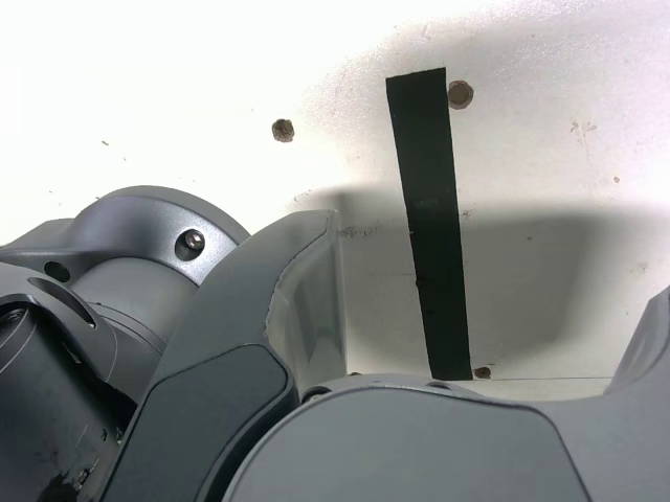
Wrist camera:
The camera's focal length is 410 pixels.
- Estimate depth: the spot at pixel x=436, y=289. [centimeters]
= 18.2
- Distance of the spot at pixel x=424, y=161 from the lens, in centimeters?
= 15.2
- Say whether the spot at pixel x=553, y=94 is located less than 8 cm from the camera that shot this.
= No.
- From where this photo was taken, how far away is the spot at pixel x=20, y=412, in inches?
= 3.7
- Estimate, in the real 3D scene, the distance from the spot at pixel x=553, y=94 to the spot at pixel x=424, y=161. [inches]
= 1.8
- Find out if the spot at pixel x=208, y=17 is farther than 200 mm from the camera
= No.
